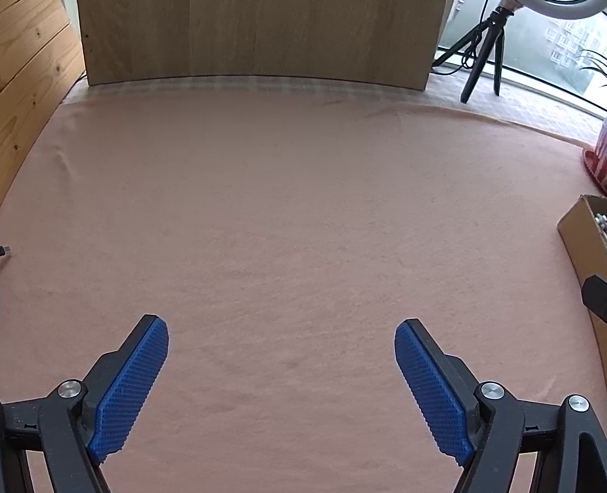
Operator: Which of the spot at [325, 363] and the spot at [350, 215] is the camera farther from?
Robot: spot at [350, 215]
Operator: Please report how much more distance separates the camera from the spot at [346, 261] than from the spot at [48, 454]. Measure in centimetres.
Robot: 25.3
Operator: Which is nearest the camera out of the spot at [319, 42] and the spot at [514, 274]?
Robot: spot at [514, 274]
Operator: The spot at [105, 385] is how far from the camera? Measure in centimetres.
Robot: 7.0
Operator: Checking: how far is the spot at [319, 42] from the spot at [350, 215]? Measure in centimetres.
Robot: 28.1
Operator: how far is the spot at [514, 274] from the spot at [325, 363] in real life
Measure in centimetres.
Robot: 23.0
Operator: How long would a straight line from the spot at [346, 261] to the spot at [105, 385] be? Measure in centimetres.
Robot: 24.4
